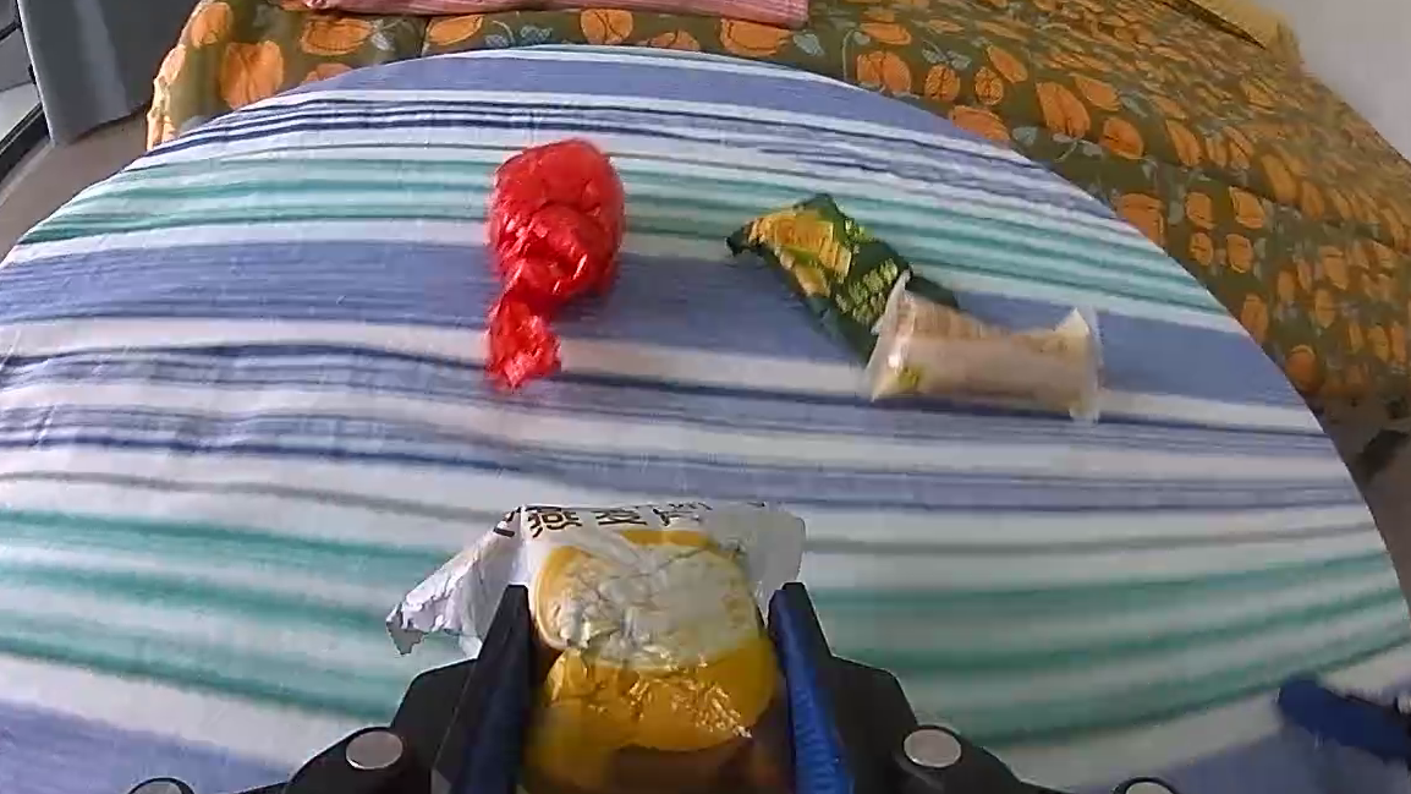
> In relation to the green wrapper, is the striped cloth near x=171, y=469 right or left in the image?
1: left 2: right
1: left
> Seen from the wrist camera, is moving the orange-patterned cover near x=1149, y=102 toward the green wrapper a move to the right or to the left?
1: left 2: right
1: left
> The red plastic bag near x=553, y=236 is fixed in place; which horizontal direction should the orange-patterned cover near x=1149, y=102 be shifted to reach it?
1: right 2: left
2: left
